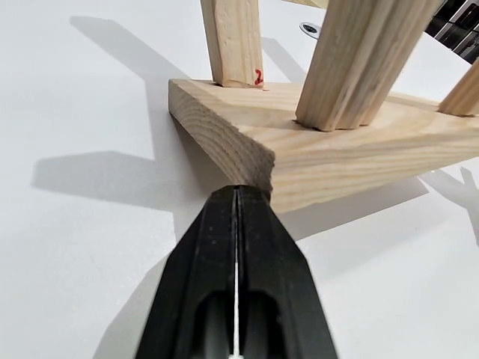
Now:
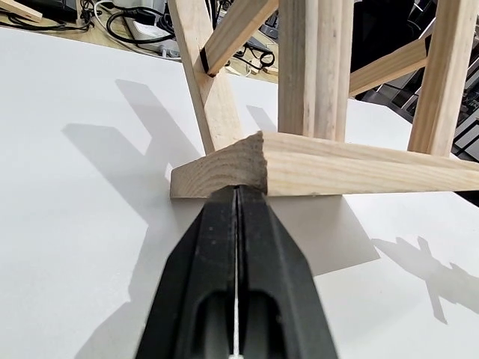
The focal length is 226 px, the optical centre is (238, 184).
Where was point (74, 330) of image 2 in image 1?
[64, 277]
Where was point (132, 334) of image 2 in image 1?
[133, 279]
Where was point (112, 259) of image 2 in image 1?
[103, 200]
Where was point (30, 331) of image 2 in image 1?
[12, 280]
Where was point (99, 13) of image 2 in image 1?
out of view
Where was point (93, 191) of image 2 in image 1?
[74, 126]
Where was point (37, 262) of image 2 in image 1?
[14, 205]
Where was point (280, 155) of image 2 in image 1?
moved
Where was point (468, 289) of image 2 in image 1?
out of view
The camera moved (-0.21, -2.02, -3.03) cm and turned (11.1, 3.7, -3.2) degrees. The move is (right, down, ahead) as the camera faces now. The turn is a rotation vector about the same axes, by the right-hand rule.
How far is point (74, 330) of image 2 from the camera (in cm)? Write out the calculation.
In image 1: (64, 277)
Lens distortion: small
Without the rotation = (64, 277) rotated by (-11.1, -3.7, 3.2) degrees = (11, 329)
Disparity in x = 11 - 74 = -63 px
Pixels from centre = 11 - 238 = -227 px
Depth = (focal length × move right - pixels from centre × move ahead) / disparity = (226 × (-0.21) - (-227) × (-3.03)) / (-63) = (-47.46 - 687.81) / (-63) = -735.27 / (-63) = 11.7 cm
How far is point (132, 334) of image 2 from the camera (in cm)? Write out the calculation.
In image 1: (133, 279)
Lens distortion: small
Without the rotation = (133, 279) rotated by (-11.1, -3.7, 3.2) degrees = (94, 333)
Disparity in x = 94 - 132 = -38 px
Pixels from centre = 94 - 238 = -144 px
Depth = (focal length × move right - pixels from centre × move ahead) / disparity = (226 × (-0.21) - (-144) × (-3.03)) / (-38) = (-47.46 - 436.32) / (-38) = -483.78 / (-38) = 12.7 cm
